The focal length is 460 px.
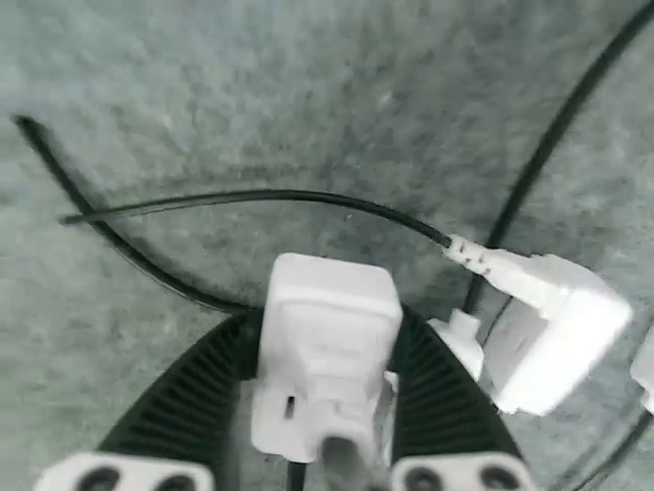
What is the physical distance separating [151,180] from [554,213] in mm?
139

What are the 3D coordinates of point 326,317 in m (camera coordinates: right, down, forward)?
(0.001, 0.018, 0.108)

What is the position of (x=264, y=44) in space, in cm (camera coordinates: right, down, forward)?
(-1.7, -6.0, 14.2)

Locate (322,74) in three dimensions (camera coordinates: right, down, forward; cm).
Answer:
(0.0, -5.2, 14.5)

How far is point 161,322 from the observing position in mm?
174

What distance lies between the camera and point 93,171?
6.06 inches

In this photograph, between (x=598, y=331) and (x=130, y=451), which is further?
(x=598, y=331)

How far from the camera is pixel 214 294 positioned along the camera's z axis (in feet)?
0.560

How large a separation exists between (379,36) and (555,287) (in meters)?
0.094

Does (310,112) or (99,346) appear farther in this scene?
(99,346)

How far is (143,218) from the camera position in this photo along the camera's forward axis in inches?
6.31

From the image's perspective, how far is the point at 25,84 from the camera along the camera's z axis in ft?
0.473

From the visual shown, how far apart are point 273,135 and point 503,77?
76mm

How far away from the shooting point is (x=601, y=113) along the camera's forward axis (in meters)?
0.153

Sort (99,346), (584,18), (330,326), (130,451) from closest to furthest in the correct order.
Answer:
(130,451) < (330,326) < (584,18) < (99,346)

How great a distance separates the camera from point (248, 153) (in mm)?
153

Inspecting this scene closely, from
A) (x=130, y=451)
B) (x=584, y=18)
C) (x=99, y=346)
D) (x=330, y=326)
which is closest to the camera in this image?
(x=130, y=451)

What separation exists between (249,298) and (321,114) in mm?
71

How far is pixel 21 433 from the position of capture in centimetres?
19.1

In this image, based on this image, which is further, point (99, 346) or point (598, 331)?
point (99, 346)

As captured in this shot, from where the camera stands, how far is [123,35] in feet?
0.460

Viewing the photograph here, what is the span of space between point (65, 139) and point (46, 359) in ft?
0.284

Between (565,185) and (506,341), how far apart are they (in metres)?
0.058
